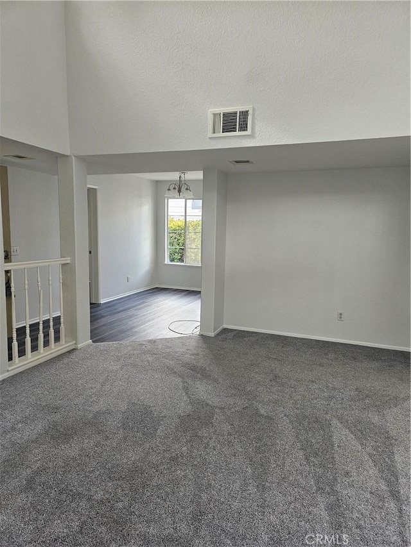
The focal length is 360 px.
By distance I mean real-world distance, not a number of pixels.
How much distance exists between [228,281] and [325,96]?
8.53ft

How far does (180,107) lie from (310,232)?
7.06ft

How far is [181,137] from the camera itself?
3.33 m

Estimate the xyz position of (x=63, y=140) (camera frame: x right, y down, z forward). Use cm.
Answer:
(-145, -136, 368)

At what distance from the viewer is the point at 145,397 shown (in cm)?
291

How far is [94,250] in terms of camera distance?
6.63 meters

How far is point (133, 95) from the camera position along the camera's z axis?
11.2 feet

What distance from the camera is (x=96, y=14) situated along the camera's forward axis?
132 inches

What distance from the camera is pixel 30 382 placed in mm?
3160

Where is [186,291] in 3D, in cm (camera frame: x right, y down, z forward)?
(-42, 40, 809)

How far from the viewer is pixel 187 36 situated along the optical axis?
3.13m

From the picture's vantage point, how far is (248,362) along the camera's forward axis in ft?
12.2

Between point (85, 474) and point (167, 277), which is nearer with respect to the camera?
point (85, 474)

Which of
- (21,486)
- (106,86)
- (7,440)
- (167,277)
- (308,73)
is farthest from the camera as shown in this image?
(167,277)

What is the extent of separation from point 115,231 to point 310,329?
14.0 ft

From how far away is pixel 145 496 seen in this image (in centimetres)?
185

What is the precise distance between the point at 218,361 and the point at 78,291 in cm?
172

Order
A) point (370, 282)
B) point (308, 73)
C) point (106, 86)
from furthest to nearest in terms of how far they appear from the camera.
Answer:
point (370, 282) > point (106, 86) > point (308, 73)

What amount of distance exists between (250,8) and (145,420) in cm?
332

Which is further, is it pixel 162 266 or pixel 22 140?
pixel 162 266

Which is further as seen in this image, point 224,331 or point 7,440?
point 224,331

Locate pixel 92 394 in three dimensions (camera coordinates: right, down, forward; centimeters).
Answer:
(-93, 99, 295)

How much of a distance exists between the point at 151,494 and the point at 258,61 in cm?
319
